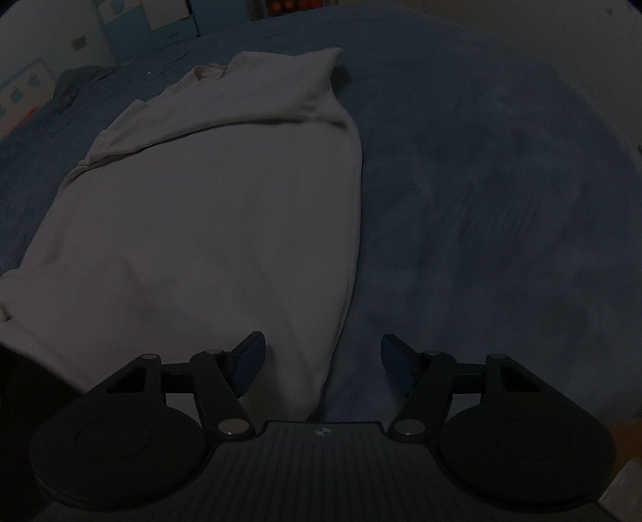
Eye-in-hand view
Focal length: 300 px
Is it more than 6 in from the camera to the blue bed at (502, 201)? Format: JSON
{"result": true}
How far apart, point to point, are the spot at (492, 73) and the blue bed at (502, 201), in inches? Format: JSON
{"result_in": 11.0}
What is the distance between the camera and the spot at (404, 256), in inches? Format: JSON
{"result_in": 7.6}
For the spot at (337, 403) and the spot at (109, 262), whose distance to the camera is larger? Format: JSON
{"result": "spot at (109, 262)"}
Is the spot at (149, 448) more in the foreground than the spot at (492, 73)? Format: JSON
{"result": true}
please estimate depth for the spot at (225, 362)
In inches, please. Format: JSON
{"result_in": 3.7}
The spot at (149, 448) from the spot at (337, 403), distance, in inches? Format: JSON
{"result_in": 4.9}
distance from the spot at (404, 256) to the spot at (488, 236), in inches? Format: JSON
{"result_in": 2.6}
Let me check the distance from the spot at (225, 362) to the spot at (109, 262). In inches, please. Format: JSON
{"result_in": 7.6}
